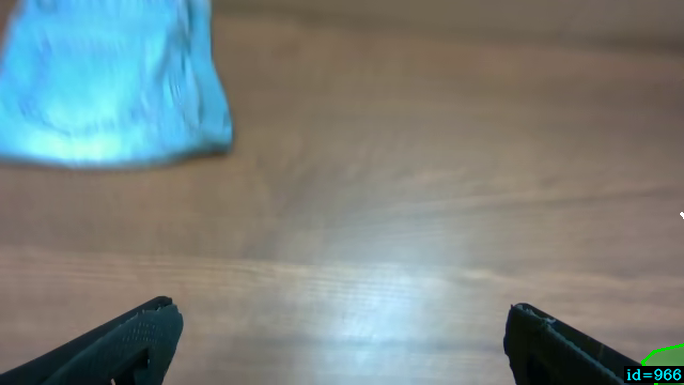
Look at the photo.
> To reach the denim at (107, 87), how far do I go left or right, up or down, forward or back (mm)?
Left by 274 millimetres, up by 7 millimetres, forward by 341 millimetres.
